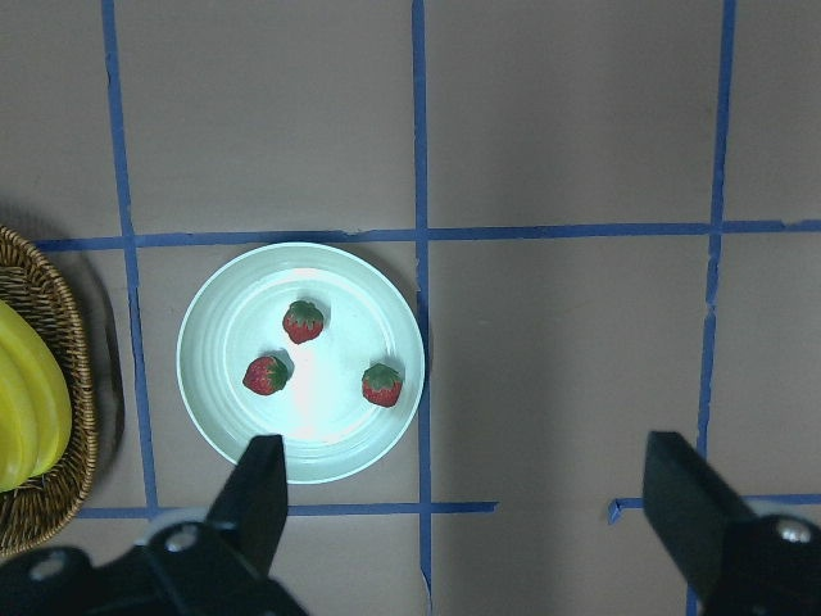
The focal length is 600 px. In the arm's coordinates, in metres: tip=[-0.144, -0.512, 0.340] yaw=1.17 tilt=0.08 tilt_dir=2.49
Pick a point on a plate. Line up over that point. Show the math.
Plate: pixel (321, 443)
Going straight down, the gripper lands at: (436, 300)
Offset right in the picture ≈ -0.098 m
Offset up in the picture ≈ -0.121 m
Picture right, in the arm's axes = (cos(yaw), sin(yaw)) = (cos(1.17), sin(1.17)) = (0.390, 0.921)
Picture up, in the arm's axes = (-sin(yaw), cos(yaw)) = (-0.921, 0.390)
Move = offset right × picture right + offset up × picture up = -0.098 × (0.390, 0.921) + (-0.121) × (-0.921, 0.390) = (0.073, -0.137) m
New position = tip + move = (-0.144, -0.512) + (0.073, -0.137) = (-0.071, -0.649) m
Length of the move = √(0.073² + (-0.137)²) = 0.155 m
Lined up before moving (within 0.02 m)? 0.155 ≥ 0.02, so no
